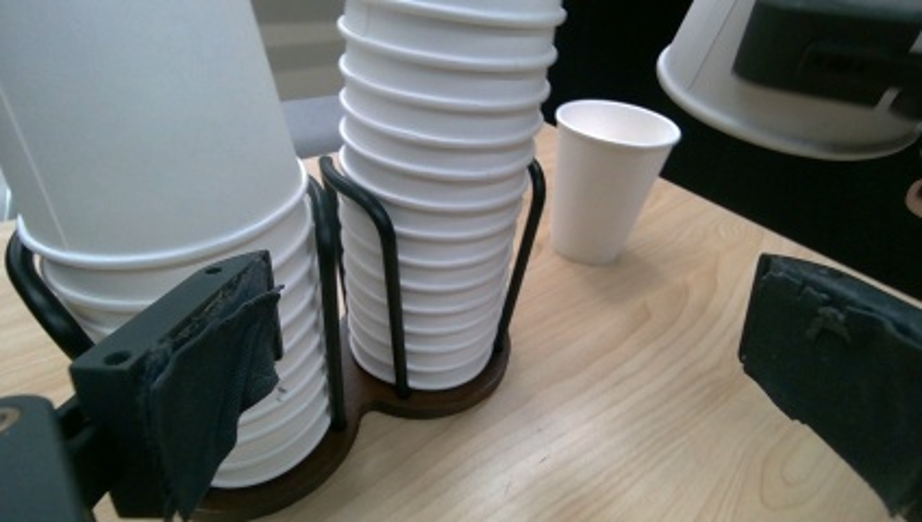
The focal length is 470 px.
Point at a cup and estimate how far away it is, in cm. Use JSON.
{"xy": [594, 220], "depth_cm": 35.6}
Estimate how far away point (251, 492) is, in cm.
20.7
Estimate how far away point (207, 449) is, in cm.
7.0
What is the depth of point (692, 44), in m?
0.17
